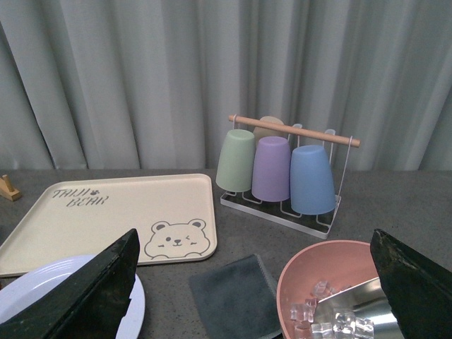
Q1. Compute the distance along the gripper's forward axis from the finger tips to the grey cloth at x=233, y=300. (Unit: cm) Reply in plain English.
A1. About 17.8 cm, forward only.

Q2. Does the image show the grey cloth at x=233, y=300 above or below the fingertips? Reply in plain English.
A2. The grey cloth at x=233, y=300 appears below the fingertips in the image.

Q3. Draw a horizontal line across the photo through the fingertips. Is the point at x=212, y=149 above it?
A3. Yes.

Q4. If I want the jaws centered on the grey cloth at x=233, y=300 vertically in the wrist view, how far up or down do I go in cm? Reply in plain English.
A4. Should be 28.6 cm down.

